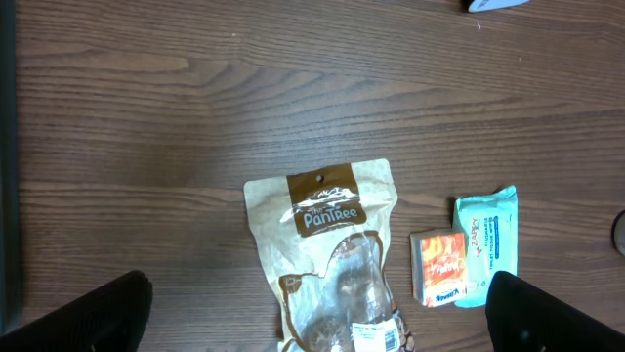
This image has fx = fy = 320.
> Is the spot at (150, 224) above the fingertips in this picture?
Yes.
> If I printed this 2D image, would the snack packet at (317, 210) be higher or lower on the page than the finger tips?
Higher.
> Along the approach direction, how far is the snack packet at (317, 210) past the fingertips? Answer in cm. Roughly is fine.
19 centimeters.
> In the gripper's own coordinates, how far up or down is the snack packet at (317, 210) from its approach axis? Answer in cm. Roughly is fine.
Down by 9 centimeters.
